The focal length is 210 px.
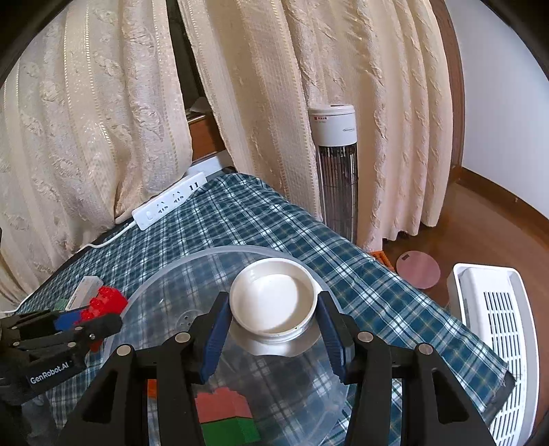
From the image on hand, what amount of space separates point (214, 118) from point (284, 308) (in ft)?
1.691

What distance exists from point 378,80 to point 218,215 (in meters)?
0.619

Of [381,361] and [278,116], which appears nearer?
[381,361]

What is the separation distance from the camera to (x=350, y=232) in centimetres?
69.1

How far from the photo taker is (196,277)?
23.1cm

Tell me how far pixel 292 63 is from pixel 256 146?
0.241 metres

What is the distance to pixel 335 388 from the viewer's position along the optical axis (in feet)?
0.392

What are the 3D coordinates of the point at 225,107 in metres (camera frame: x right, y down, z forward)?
(-0.120, -0.320, 0.421)

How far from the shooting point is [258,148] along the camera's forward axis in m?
0.507

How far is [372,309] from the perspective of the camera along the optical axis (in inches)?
6.34

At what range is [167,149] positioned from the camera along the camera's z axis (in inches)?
13.34

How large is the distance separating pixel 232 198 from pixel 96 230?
1.266ft

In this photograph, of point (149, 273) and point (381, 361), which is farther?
point (149, 273)

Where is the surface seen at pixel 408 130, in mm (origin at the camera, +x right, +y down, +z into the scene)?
(569, -476, 684)

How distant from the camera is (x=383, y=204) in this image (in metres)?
0.785

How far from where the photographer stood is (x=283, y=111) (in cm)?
38.5

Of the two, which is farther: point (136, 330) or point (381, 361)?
point (136, 330)

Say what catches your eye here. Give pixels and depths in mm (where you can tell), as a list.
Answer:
- tower heater [336, 165]: 509 mm
- white appliance [498, 326]
- pink-and-green brick [226, 408]: 98 mm
- small white round cap [273, 298]: 111 mm
- bowl [206, 256]: 218 mm
